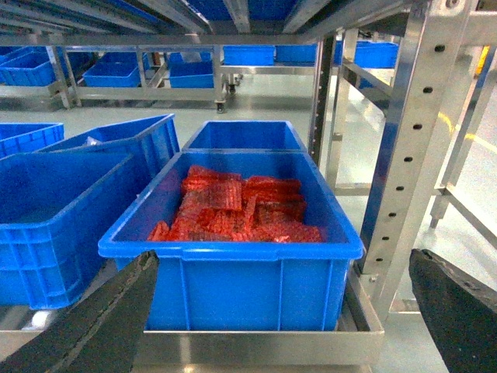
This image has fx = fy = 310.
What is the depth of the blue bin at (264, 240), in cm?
41.4
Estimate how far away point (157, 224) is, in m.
0.593
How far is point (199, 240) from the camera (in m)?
0.544
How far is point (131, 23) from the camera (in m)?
0.801
